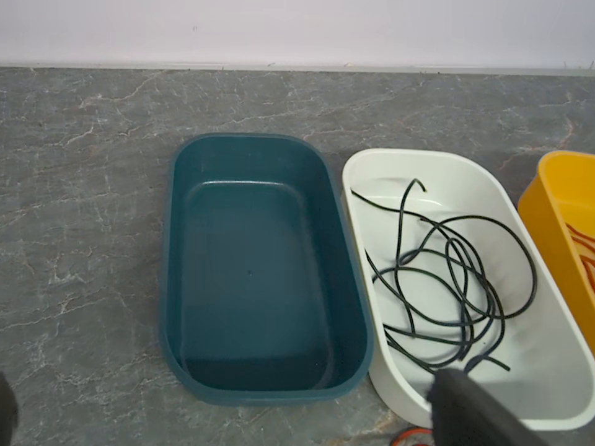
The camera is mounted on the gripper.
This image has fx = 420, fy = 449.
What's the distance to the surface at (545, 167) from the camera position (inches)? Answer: 20.0 in
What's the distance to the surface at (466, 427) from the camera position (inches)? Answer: 3.8 in
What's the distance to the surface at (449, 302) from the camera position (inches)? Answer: 18.0 in
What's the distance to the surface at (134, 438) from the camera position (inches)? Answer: 13.0 in
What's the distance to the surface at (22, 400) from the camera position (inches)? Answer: 12.6 in
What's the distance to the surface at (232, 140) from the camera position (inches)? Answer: 17.2 in
